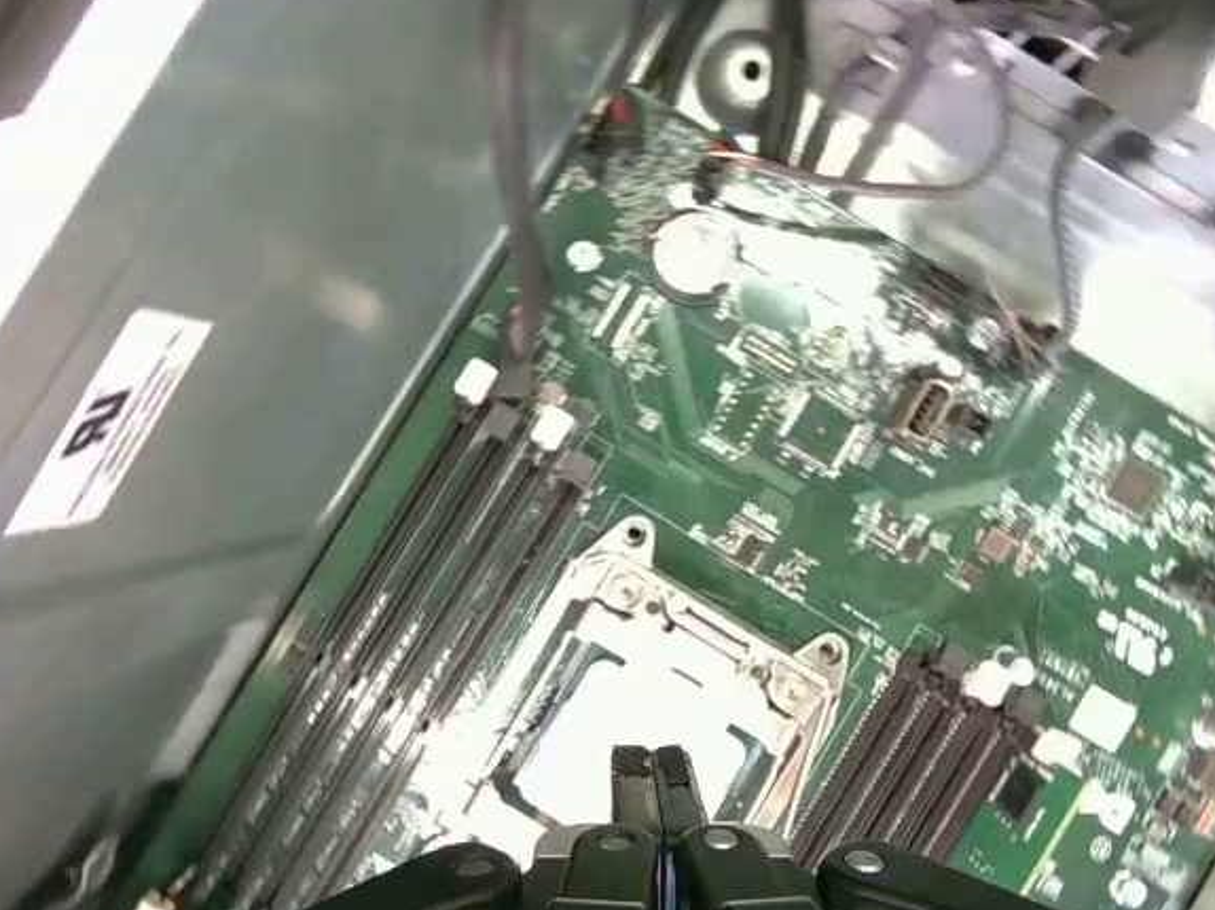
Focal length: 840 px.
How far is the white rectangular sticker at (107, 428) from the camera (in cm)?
10.0
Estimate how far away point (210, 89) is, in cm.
8.4
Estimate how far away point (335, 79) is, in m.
0.10
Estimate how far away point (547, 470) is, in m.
0.20
